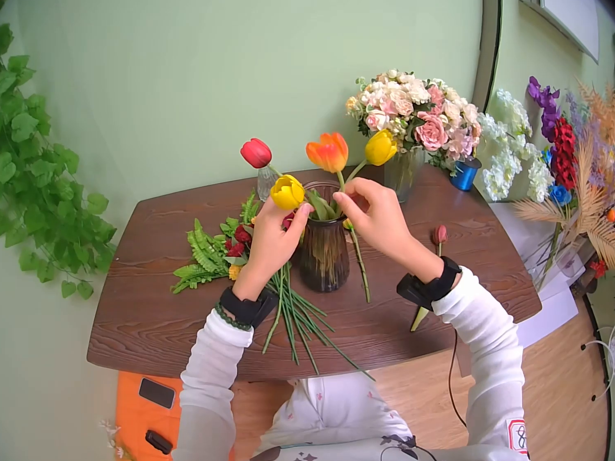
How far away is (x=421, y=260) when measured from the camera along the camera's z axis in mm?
289

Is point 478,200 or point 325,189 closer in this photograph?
point 325,189

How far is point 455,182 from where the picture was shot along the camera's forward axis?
711 millimetres

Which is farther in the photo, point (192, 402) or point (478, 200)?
point (478, 200)

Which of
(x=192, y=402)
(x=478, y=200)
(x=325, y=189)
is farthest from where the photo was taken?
(x=478, y=200)

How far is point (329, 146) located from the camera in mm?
254

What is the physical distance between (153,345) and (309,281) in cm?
37.7

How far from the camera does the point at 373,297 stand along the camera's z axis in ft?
1.602

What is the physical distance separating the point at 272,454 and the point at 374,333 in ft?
0.940

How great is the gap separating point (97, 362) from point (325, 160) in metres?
0.676

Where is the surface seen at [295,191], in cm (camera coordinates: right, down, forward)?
(-1.4, -4.3, 28.3)

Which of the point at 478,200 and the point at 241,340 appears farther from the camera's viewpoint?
the point at 478,200

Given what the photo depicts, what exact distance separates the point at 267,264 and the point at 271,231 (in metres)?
0.045

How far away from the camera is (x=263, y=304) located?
14.33 inches

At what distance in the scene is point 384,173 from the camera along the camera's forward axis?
2.108ft

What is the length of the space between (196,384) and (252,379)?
14.4 centimetres

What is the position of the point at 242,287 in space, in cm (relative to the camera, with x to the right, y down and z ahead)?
(-8.6, 7.5, 32.4)

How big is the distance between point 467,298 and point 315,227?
0.787 ft

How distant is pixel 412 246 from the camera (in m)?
0.292

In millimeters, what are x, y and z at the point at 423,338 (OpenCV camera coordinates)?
(229, 208, 424)

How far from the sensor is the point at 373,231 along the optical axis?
29.7cm

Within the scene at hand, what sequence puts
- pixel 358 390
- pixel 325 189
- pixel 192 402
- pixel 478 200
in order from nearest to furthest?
pixel 192 402 < pixel 325 189 < pixel 358 390 < pixel 478 200

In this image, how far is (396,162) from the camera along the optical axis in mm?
580
